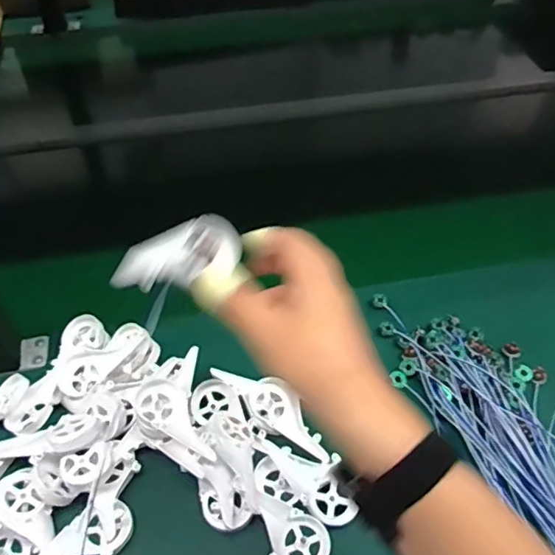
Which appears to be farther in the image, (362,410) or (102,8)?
(102,8)

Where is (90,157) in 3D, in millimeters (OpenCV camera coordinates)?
(-493, -315, 1434)

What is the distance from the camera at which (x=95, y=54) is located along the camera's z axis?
124.2 centimetres

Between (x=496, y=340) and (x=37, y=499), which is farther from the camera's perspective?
(x=496, y=340)

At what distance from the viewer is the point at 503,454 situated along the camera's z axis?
0.497 metres

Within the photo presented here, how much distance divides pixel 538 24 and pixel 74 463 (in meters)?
1.461

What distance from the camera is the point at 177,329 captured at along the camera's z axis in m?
0.569

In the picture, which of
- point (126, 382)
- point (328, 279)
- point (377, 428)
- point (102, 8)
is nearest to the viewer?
point (377, 428)

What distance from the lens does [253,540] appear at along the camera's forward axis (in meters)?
0.443

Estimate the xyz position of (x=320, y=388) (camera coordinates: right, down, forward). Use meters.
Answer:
(0.024, 0.062, 0.306)

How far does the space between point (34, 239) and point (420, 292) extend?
118.1cm

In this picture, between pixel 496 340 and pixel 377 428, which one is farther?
pixel 496 340

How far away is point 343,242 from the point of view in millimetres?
837

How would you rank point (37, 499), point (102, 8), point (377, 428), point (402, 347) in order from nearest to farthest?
point (377, 428) < point (37, 499) < point (402, 347) < point (102, 8)

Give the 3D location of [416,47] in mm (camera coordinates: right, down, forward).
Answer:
(359, -593, 1442)

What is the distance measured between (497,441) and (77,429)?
37.5 centimetres

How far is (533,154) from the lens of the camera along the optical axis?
158.9 centimetres

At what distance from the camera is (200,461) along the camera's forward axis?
1.512 ft

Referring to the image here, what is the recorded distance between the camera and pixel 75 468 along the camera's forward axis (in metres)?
0.457

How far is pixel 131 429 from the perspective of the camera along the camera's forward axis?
1.628ft

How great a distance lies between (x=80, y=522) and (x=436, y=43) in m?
1.403

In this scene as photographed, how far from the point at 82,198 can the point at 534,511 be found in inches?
51.81

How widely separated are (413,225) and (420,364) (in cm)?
37.5
